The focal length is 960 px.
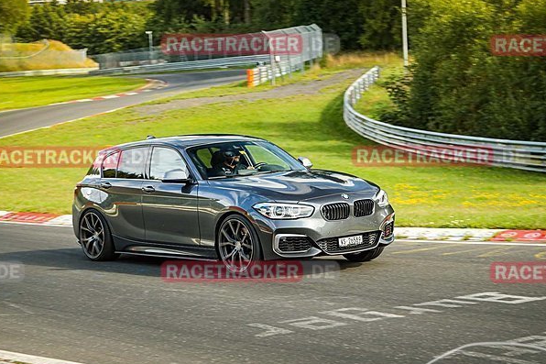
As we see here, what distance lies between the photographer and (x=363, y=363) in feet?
23.3

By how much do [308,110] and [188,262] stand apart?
101ft

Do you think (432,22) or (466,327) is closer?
(466,327)

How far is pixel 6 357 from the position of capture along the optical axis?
7542 mm

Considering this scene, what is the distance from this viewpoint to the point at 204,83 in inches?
2346

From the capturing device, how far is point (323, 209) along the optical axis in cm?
1083

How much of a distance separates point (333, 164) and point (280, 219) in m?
17.1

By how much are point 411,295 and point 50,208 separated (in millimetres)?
12283

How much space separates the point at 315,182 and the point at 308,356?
14.1 ft

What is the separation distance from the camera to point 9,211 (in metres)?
20.4

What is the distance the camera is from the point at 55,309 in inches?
384

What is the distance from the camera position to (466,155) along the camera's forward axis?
93.2 ft

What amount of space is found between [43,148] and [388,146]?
1209 centimetres

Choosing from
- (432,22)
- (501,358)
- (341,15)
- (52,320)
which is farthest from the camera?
(341,15)

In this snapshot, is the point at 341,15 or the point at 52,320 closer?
the point at 52,320

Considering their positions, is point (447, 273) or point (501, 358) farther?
point (447, 273)

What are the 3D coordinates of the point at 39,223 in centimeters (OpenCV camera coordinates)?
(-446, 79, 1830)

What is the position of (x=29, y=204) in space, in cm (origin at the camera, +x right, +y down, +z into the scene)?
(-540, 51, 2122)

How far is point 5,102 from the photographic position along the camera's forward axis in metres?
57.2

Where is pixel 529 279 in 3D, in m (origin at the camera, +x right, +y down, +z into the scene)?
(2.74, 1.04, 10.31)

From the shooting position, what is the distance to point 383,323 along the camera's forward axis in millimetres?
8410

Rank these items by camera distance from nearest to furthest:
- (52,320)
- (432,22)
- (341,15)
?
(52,320), (432,22), (341,15)

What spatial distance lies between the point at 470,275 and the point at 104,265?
4875 mm
